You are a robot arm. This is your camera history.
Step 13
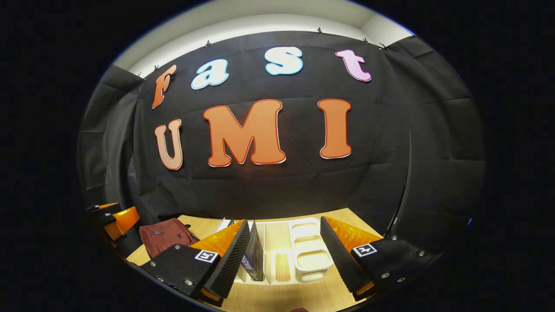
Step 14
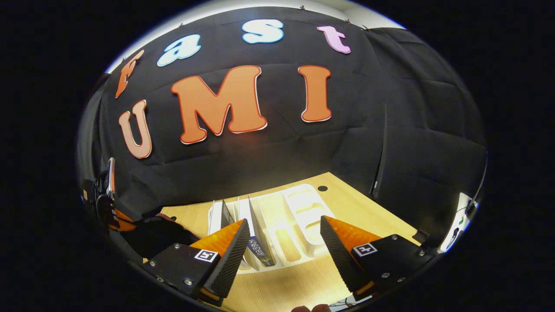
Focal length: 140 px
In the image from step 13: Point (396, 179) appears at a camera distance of 62.6 centimetres.
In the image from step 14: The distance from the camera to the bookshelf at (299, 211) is 37.8 centimetres.
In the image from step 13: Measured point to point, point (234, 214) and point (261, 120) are 58.0 centimetres apart.
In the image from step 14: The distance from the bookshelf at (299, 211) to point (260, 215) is 14.2 centimetres.
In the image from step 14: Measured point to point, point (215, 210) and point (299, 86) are 57.6 centimetres apart.
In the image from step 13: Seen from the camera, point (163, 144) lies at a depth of 56.5 centimetres.
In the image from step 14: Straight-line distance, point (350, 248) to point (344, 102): 71.5 centimetres.
